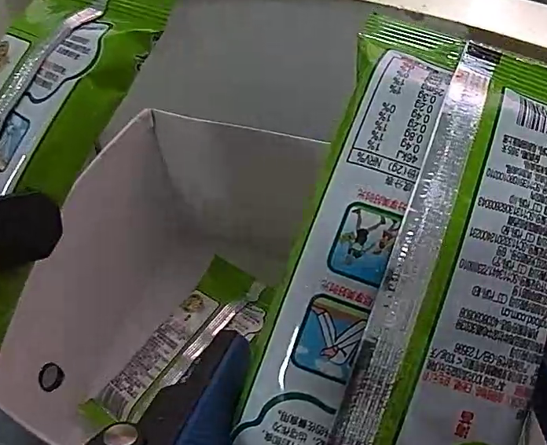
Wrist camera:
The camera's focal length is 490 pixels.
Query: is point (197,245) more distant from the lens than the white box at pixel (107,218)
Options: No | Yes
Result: Yes
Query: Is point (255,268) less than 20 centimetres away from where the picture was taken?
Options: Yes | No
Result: No
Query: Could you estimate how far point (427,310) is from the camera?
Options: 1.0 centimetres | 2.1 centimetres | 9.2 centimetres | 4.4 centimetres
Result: 9.2 centimetres
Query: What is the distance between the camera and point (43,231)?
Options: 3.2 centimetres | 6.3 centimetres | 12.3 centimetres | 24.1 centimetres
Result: 12.3 centimetres
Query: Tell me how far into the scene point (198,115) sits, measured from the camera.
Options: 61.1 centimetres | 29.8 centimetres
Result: 61.1 centimetres
